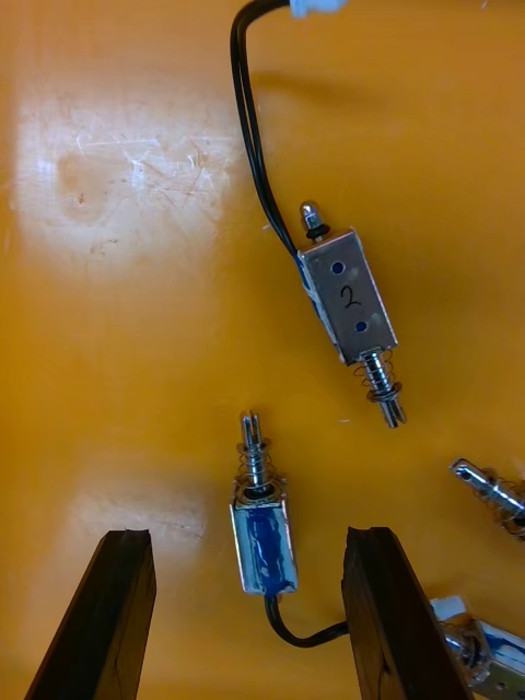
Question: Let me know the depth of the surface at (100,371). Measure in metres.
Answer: About 0.122 m

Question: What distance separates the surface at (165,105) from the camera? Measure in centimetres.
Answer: About 10.5 cm

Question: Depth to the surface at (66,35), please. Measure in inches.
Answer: About 4.0 in

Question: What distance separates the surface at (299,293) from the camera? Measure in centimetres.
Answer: About 11.5 cm

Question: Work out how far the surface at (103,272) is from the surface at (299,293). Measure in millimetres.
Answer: About 53 mm

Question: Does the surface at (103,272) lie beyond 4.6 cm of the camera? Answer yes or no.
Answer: Yes

